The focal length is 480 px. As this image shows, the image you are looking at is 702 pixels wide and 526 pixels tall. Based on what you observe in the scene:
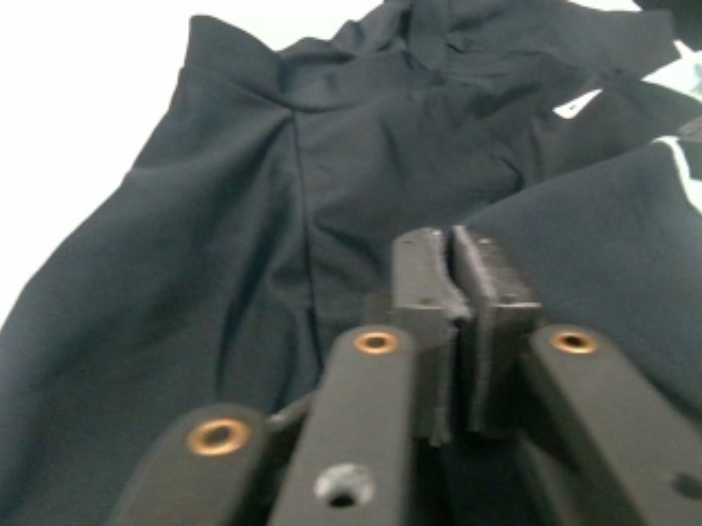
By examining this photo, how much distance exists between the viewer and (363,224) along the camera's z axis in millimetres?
174

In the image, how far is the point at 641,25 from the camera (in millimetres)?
322

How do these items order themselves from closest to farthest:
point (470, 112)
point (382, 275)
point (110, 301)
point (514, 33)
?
point (110, 301) < point (382, 275) < point (470, 112) < point (514, 33)

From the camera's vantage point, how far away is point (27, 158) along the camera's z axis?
0.170 meters

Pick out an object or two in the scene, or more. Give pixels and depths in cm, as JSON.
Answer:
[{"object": "black cloth", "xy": [262, 220], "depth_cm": 17.0}]

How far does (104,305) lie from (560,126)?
0.213 m

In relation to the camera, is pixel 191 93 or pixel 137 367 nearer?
pixel 137 367

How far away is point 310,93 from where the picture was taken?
0.663ft

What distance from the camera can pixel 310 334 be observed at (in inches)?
5.75

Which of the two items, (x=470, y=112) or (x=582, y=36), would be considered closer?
(x=470, y=112)

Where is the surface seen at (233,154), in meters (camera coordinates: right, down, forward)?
(-0.042, -0.039, 0.177)

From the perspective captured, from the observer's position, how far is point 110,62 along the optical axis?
0.198 meters

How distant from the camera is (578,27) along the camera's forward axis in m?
0.299

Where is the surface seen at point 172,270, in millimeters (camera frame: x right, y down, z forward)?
(-55, 2, 153)

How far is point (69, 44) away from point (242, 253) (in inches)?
4.58

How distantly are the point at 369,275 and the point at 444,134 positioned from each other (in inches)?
3.43

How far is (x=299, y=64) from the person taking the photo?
212mm
